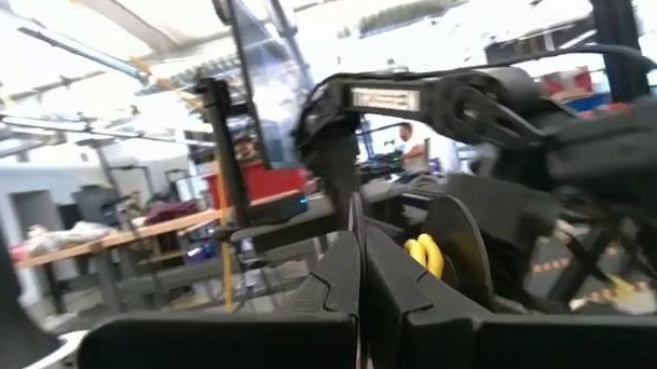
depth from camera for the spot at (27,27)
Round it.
Approximately 115 in.

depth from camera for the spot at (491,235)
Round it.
Approximately 8 in.

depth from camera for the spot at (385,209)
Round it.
Approximately 33 in.

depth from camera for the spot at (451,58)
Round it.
Approximately 171 in.

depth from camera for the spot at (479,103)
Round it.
Approximately 10 in.

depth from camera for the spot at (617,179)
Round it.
Approximately 8 in.

